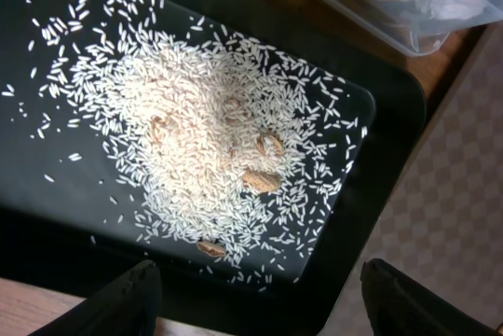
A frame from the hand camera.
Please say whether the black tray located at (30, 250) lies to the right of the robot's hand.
No.
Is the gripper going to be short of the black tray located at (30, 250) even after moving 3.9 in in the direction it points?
No.
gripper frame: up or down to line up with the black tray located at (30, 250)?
Down.
